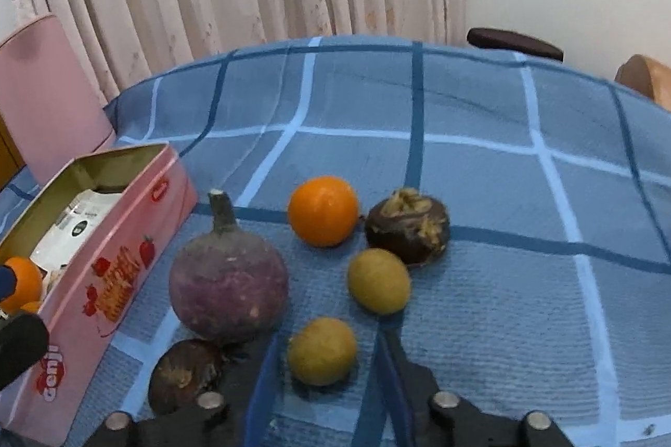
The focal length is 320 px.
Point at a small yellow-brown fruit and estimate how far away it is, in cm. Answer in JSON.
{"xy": [376, 276], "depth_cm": 12.7}
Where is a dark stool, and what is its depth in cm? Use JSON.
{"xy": [489, 39], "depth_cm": 130.8}
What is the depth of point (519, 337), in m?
0.117
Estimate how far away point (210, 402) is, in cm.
7.4
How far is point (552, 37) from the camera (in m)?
1.336
